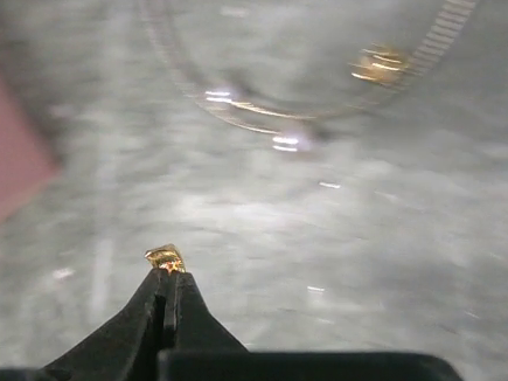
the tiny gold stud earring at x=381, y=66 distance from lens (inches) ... 6.6
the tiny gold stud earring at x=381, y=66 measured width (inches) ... 0.6
